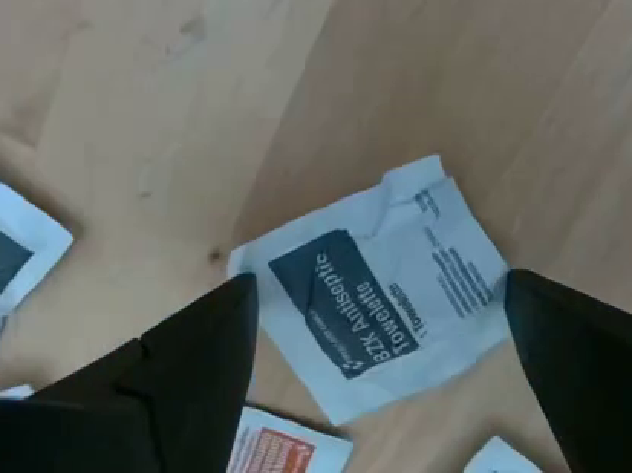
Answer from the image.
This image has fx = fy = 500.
<question>Measure the gap from the fingertips to the white square antiseptic towelette sachet.</question>
<answer>0.4 centimeters</answer>
